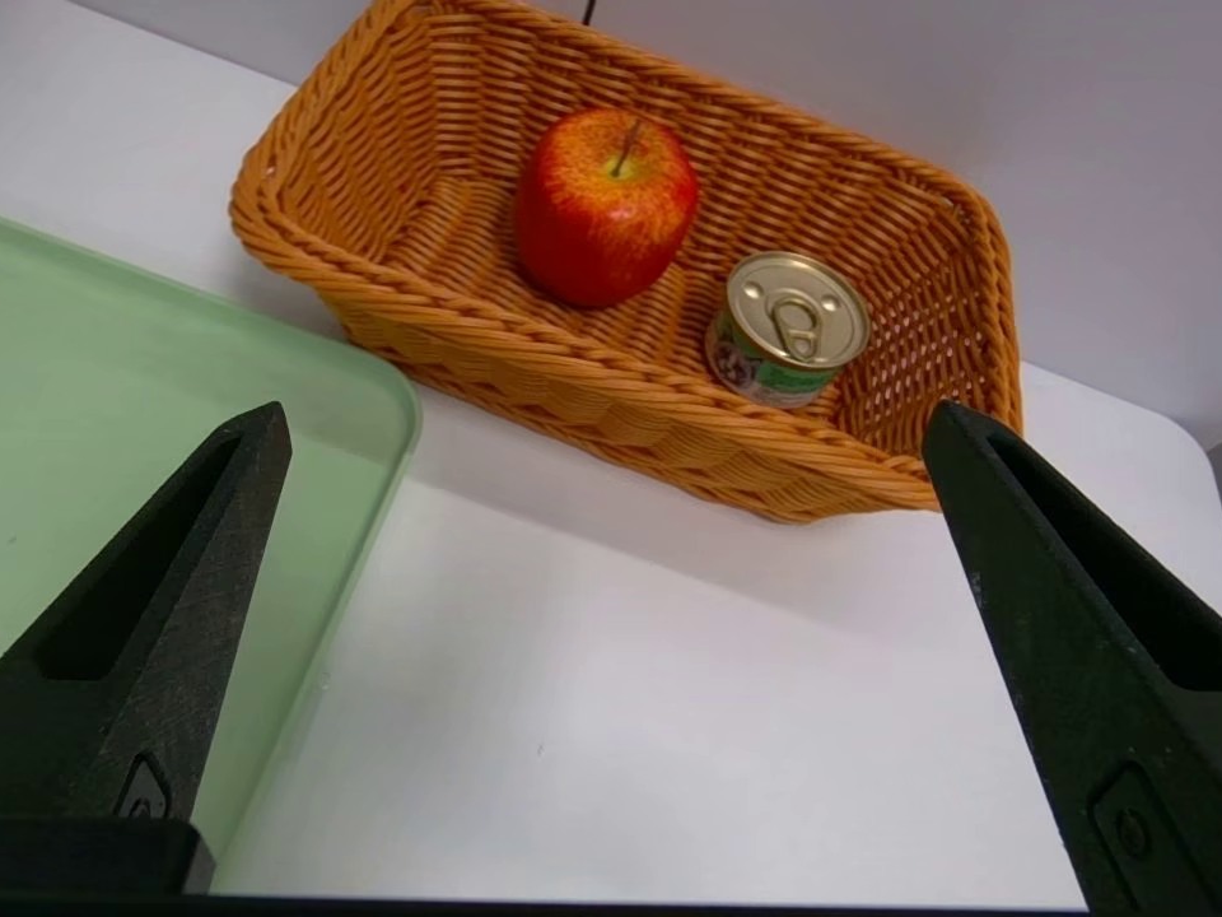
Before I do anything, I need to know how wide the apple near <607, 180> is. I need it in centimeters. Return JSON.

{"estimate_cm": 7.3}

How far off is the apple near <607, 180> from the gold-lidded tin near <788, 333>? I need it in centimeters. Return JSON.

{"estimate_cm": 10.2}

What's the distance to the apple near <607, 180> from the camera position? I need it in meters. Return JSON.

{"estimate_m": 0.338}

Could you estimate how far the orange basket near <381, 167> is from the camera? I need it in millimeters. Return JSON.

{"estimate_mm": 368}

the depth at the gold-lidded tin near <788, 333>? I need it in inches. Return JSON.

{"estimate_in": 14.1}

